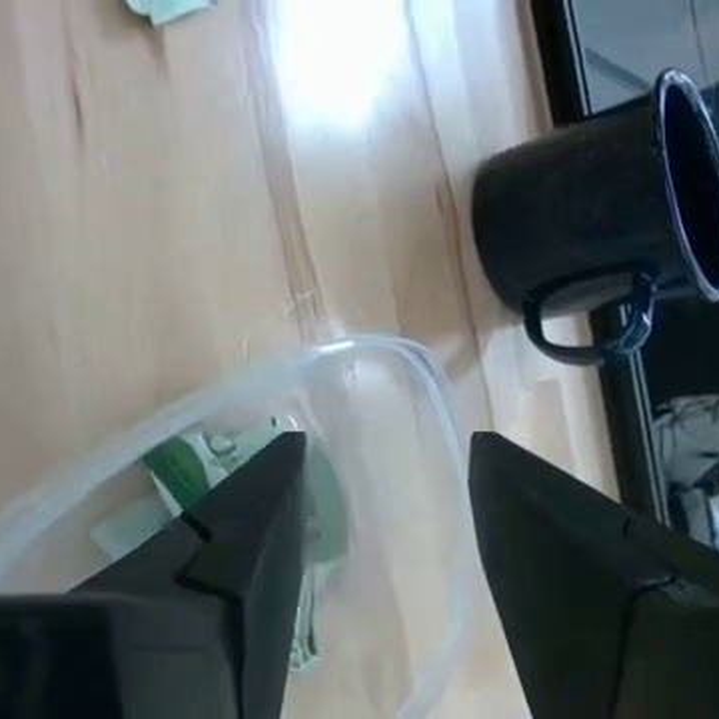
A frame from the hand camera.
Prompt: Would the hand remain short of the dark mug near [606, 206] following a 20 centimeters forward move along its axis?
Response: nope

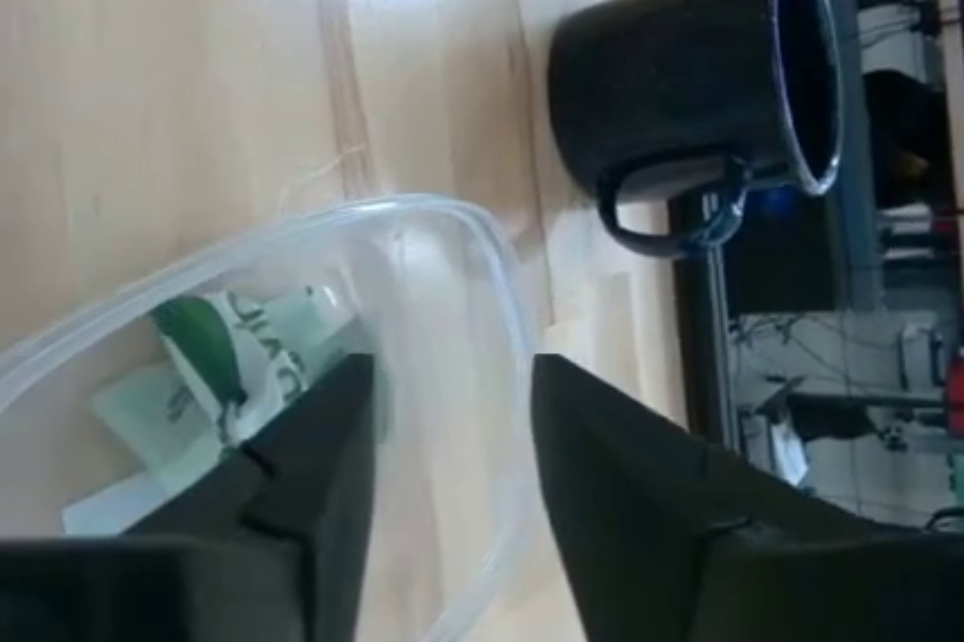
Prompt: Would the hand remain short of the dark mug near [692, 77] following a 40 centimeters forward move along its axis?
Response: nope

